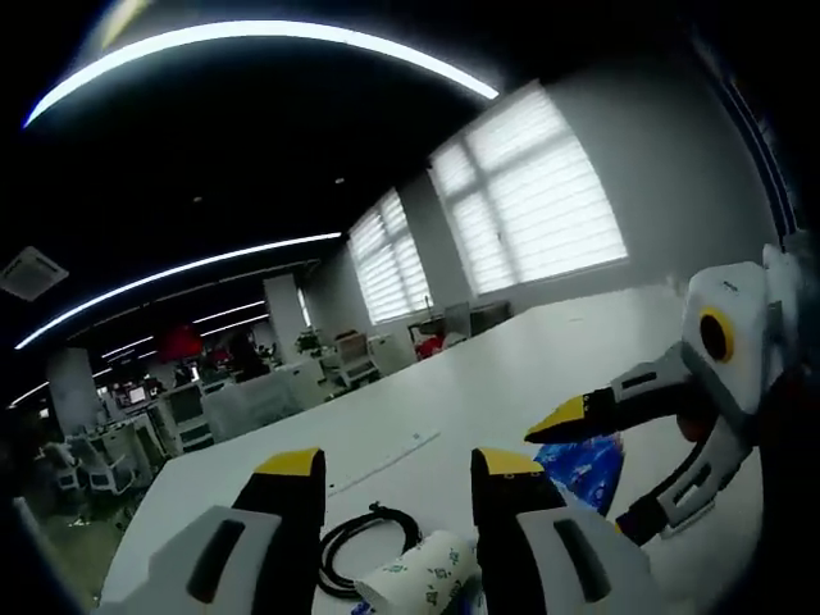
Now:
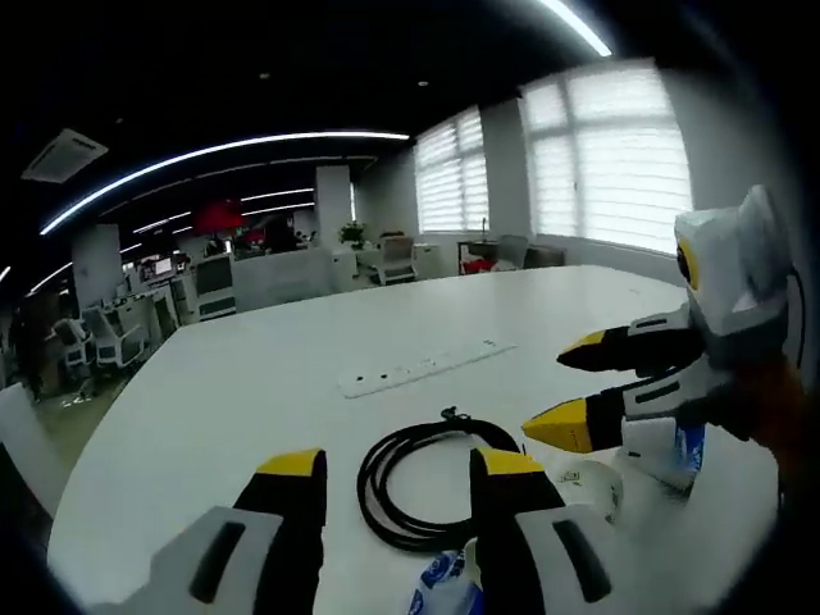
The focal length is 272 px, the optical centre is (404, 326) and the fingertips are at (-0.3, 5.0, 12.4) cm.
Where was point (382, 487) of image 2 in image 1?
[328, 565]
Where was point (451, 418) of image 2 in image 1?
[376, 509]
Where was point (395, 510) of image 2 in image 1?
[339, 578]
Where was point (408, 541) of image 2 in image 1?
[346, 592]
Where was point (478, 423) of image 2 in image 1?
[394, 512]
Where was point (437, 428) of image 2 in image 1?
[367, 518]
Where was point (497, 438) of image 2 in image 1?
[410, 526]
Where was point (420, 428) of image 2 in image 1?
[354, 521]
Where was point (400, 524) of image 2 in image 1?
[342, 585]
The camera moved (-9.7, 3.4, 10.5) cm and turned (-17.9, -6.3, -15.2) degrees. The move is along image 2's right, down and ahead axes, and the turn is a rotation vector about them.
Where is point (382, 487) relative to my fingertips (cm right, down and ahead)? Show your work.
Match in image 1: (328, 565)
Lens distortion: too large to triangulate
Depth by eye ≈ 18.8 cm
Right of the camera ≈ -1.7 cm
Down from the camera ≈ 12.7 cm
Offset = (right, down, depth) − fingertips = (-1.7, 12.7, 18.8) − (-0.3, 5.0, 12.4) = (-1.4, 7.7, 6.4) cm
Is that point where the fingertips would close? no
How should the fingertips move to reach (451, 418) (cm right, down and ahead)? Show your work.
Match in image 1: (376, 509)
Lens distortion: too large to triangulate
Depth by eye ≈ 26.3 cm
Right of the camera ≈ 4.8 cm
Down from the camera ≈ 9.3 cm
Offset = (right, down, depth) − fingertips = (4.8, 9.3, 26.3) − (-0.3, 5.0, 12.4) = (5.1, 4.3, 13.9) cm
Is that point where the fingertips would close? no
